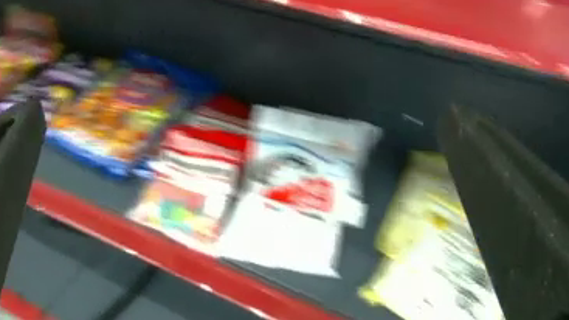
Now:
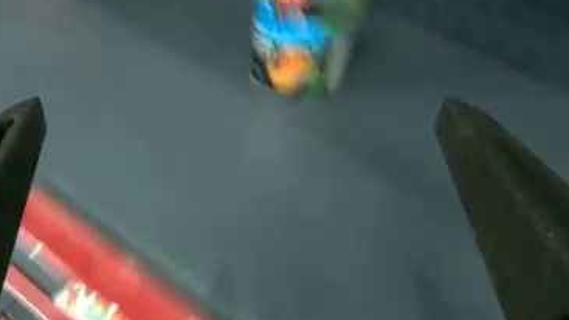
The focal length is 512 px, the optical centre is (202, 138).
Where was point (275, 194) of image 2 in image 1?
out of view
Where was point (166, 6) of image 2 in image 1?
out of view
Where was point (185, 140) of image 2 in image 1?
out of view
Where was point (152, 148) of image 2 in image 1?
out of view
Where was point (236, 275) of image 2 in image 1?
out of view
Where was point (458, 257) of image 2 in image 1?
out of view
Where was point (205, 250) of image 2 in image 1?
out of view
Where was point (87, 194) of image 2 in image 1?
out of view
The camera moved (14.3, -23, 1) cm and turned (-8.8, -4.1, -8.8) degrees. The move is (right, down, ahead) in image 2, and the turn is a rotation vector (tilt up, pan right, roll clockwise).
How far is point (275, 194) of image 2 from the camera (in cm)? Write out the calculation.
In image 1: out of view, so can't triangulate
Estimated depth ≈ 30.8 cm
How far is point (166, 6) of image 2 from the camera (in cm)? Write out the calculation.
In image 1: out of view, so can't triangulate
Estimated depth ≈ 41.7 cm
